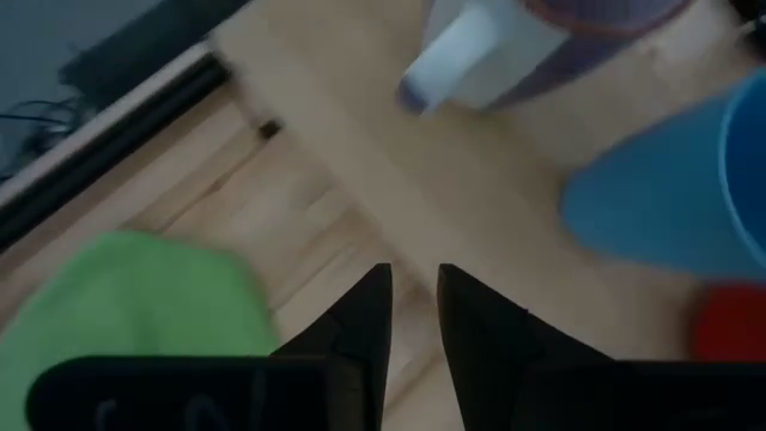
**What horizontal-and-vertical displacement aligns the gripper with the purple-grey mug?
1) right 3 cm, then up 7 cm
2) left 3 cm, then up 7 cm
3) right 3 cm, then down 7 cm
4) left 3 cm, then down 7 cm**
1)

**how far sideways is the blue cup from the tool tip
1) right 9 cm
2) left 9 cm**
1)

**What would it take, sideways and vertically, for the arm to point at the green cloth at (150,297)?
1) right 20 cm, then down 11 cm
2) right 20 cm, then up 11 cm
3) left 20 cm, then up 11 cm
4) left 20 cm, then down 11 cm**
4)

**Along the gripper's forward direction, how far do the fingertips have left to the purple-grey mug?
1) 4 cm
2) 2 cm
3) 1 cm**
1)

**Checking: how far is the green cloth from my camera right now?
1) 14 cm
2) 30 cm
3) 146 cm
4) 67 cm**
2)

**How much further along its pointing direction must the tool tip go to reach the level of the blue cup? I need it in cm. A rough figure will do.**
4 cm

